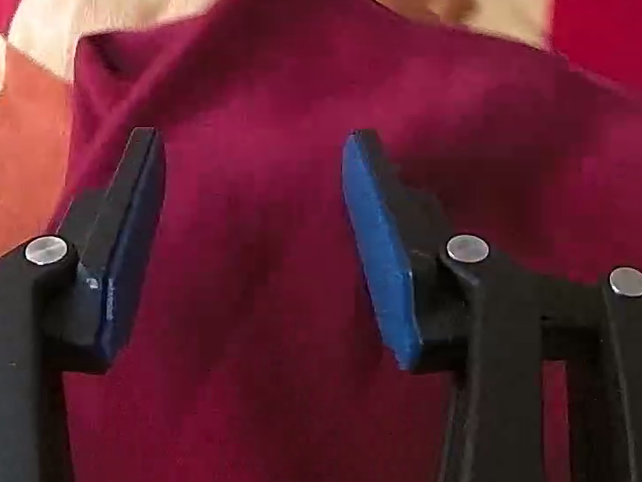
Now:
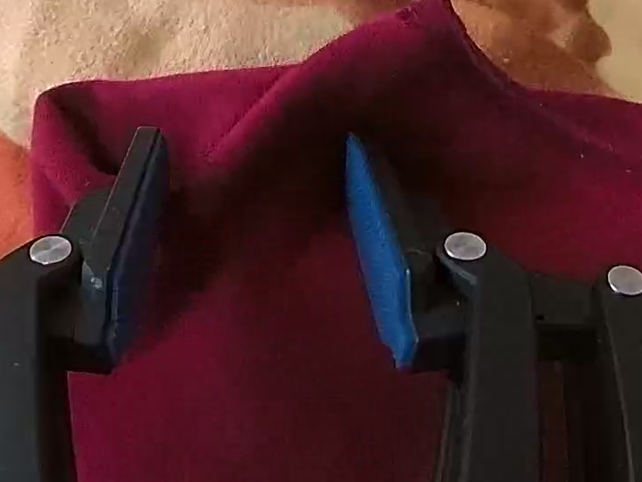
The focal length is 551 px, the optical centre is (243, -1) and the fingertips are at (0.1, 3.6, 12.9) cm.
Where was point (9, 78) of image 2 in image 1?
[63, 43]
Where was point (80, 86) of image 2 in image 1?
[109, 34]
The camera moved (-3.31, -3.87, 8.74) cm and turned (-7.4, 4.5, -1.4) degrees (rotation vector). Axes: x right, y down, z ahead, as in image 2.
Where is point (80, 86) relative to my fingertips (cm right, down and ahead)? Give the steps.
Same point in image 1: (109, 34)
Lens distortion: small
Corrected for the turn = (109, 34) rotated by (7.4, -4.5, 1.4) degrees = (62, -41)
Disparity in y = -41 - 86 = -127 px
Pixels from centre = -41 - (-1) = -40 px
Depth = (focal length * move down - pixels from centre * move ahead) / disparity = (551 * (-3.87) - (-40) * 8.74) / (-127) = (-2132.37 - (-349.6)) / (-127) = -1782.77 / (-127) = 14.0 cm
Right of the camera ~ -4.3 cm
Down from the camera ~ 2.3 cm
Offset = (right, down, depth) - fingertips = (-4.3, 2.3, 14.0) - (0.1, 3.6, 12.9) = (-4.4, -1.3, 1.1) cm
Between the fingers? maybe
